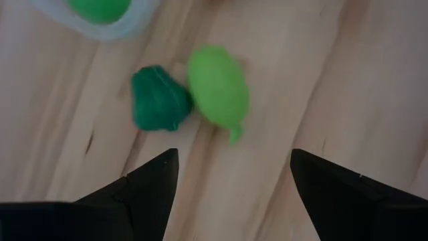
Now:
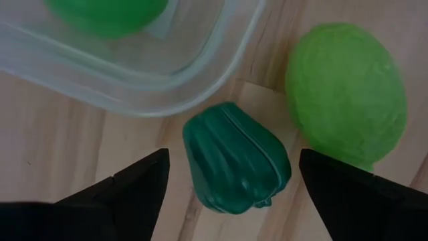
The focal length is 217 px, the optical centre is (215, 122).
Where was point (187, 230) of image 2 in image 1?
[131, 162]
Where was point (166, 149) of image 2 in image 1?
on the gripper
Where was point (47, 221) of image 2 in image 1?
on the gripper
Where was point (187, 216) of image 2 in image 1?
[132, 150]
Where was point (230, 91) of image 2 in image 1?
[168, 68]
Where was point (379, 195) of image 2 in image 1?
on the gripper
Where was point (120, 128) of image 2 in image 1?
[98, 83]
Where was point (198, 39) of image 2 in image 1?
[152, 36]
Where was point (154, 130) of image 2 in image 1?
[118, 86]
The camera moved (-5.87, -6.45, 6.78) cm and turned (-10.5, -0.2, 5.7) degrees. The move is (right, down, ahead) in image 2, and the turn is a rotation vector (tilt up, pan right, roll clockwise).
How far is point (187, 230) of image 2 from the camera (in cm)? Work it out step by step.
Same point in image 1: (131, 162)
Lens distortion: small
With the camera's turn undone = (131, 162) rotated by (10.5, 0.2, -5.7) degrees = (136, 130)
Disparity in y = 130 - 230 = -100 px
Pixels from centre = 130 - 122 = 8 px
Depth = (focal length × move down - pixels from centre × move ahead) / disparity = (217 × (-6.45) - 8 × 6.78) / (-100) = (-1399.65 - 54.24) / (-100) = -1453.89 / (-100) = 14.5 cm
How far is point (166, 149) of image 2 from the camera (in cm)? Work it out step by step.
Same point in image 1: it moves with the camera, so can't triangulate
Estimated depth ≈ 10.6 cm
